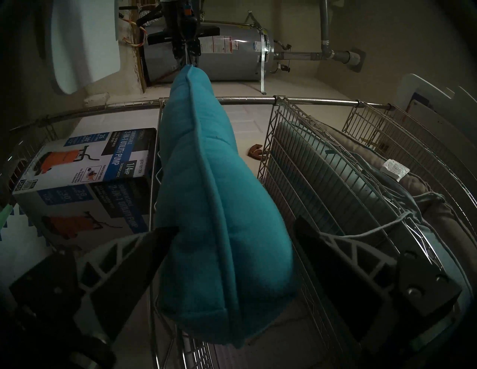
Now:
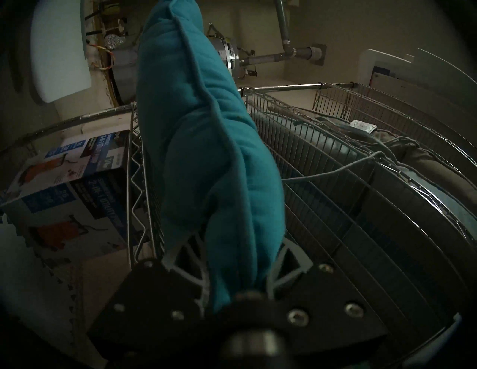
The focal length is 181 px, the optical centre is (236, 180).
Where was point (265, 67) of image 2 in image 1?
[299, 64]
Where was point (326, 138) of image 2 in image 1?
[358, 177]
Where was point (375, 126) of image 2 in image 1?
[408, 170]
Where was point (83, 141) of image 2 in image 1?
[106, 134]
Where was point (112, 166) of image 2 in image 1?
[134, 174]
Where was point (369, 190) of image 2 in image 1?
[387, 242]
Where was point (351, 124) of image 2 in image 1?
[385, 164]
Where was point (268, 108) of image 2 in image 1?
[301, 123]
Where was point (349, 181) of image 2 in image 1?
[370, 227]
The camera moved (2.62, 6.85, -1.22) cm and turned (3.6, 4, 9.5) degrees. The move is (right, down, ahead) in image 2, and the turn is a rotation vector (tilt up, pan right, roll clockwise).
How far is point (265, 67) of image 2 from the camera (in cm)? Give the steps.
Match in image 1: (299, 64)
Lens distortion: too large to triangulate
Depth ≈ 272.3 cm
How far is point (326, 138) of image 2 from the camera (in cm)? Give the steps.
Match in image 1: (358, 177)
Lens distortion: too large to triangulate
Depth ≈ 37.1 cm
